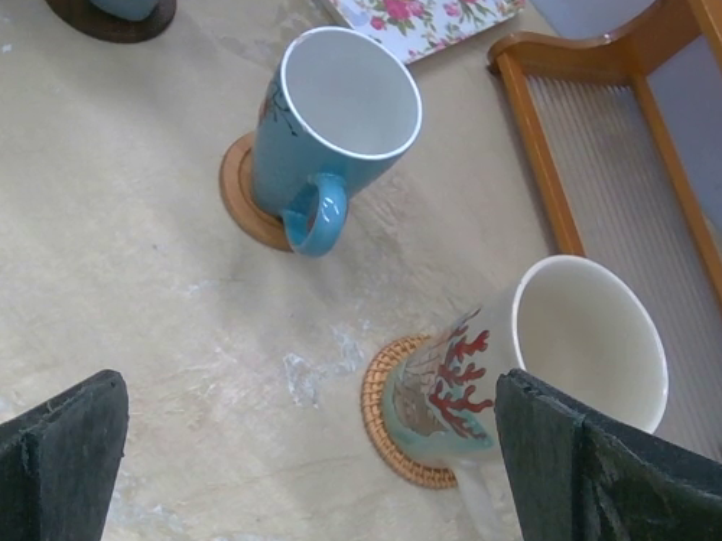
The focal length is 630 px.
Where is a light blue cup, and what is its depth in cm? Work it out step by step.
Position in the image: (345, 94)
Opposite edges: (262, 208), (386, 49)
Apparent span = sqrt((386 - 262)^2 + (208 - 49)^2) = 202 px
Actual span ≈ 11.6 cm
Distance = focal length * actual span / apparent span = 630 * 11.6 / 202 = 36.2 cm
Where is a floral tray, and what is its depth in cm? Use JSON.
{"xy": [419, 5], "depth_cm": 53.9}
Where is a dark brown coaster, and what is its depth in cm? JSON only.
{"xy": [100, 19], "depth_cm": 40.2}
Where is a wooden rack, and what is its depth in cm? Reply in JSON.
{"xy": [610, 61], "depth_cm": 57.4}
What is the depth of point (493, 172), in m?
0.509
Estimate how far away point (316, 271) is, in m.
0.411
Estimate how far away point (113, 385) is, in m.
0.140
